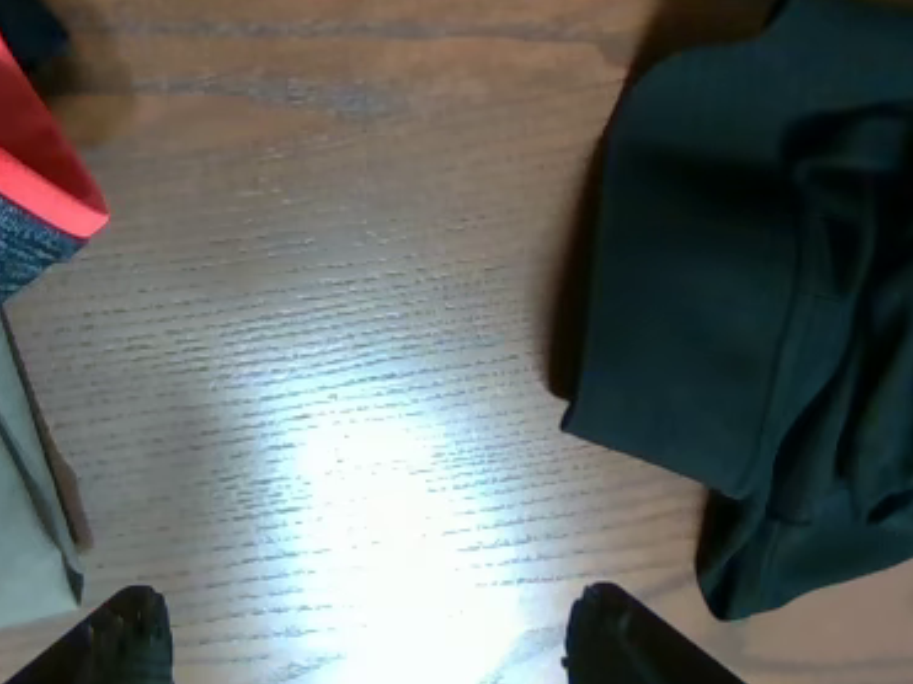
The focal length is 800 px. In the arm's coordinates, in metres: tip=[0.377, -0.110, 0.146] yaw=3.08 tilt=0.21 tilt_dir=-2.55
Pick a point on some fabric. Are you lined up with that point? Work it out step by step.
Fabric: pixel (872, 328)
Going straight down, the gripper lands at: (284, 289)
Gap right in the image: about 0.172 m
Gap up in the image: about -0.008 m
Image right, in the arm's axes = (cos(yaw), sin(yaw)) = (cos(3.08), sin(3.08)) = (-0.998, 0.062)
Image up, in the arm's axes = (-sin(yaw), cos(yaw)) = (-0.062, -0.998)
Move = gap right * image right + gap up * image up = 0.172 * (-0.998, 0.062) + (-0.008) * (-0.062, -0.998) = (-0.171, 0.019) m
Goal = tip + move = (0.377, -0.110) + (-0.171, 0.019) = (0.206, -0.091) m
Length of the move = sqrt((-0.171)^2 + 0.019^2) = 0.172 m
Lined up (within 0.02 m)? 0.172 >= 0.02, so no
